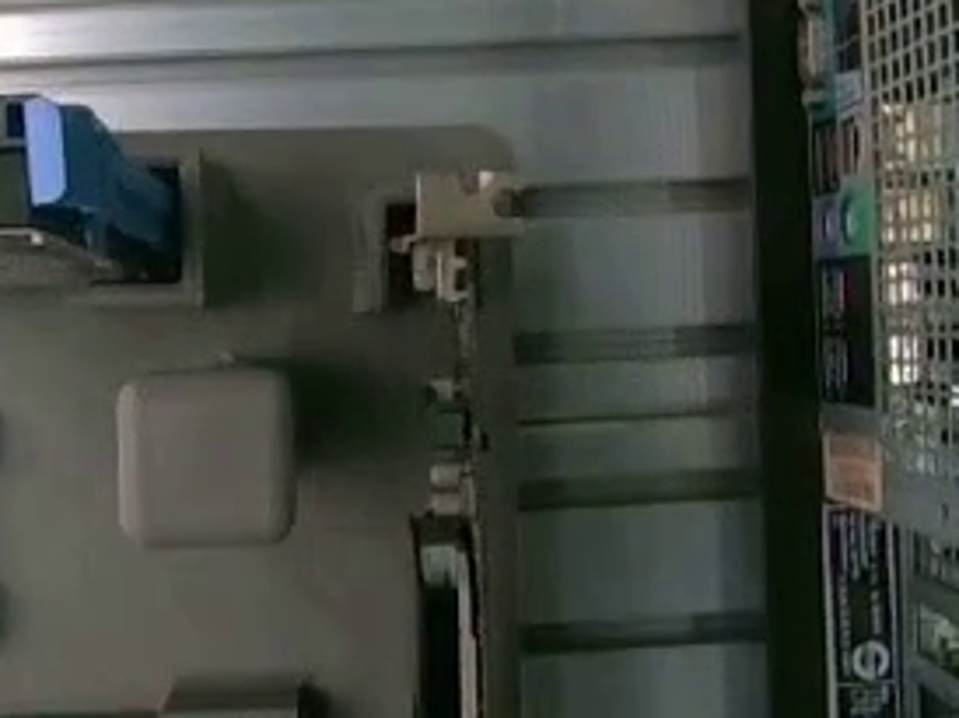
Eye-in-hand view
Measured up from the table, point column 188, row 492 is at 14.6 centimetres.
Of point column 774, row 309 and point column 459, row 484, point column 459, row 484 is higher.
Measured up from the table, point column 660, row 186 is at 0.0 centimetres.
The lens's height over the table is 37.5 centimetres.
